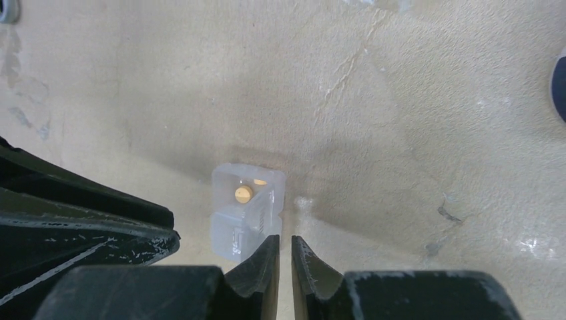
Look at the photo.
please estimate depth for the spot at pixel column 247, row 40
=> 16.6 cm
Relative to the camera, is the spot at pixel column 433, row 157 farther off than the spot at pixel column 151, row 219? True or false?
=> false
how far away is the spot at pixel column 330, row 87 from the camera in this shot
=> 15.1 cm
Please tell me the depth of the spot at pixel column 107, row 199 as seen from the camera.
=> 14.5 cm
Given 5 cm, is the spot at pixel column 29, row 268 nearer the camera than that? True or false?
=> false
